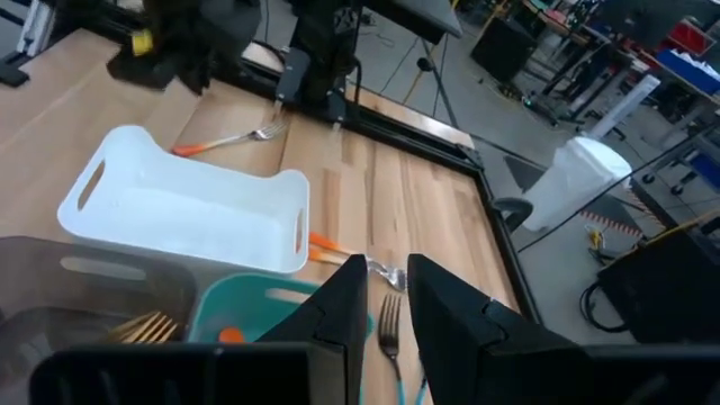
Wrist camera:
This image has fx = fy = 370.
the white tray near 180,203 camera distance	0.4 metres
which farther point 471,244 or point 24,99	point 471,244
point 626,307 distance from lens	2.0 metres
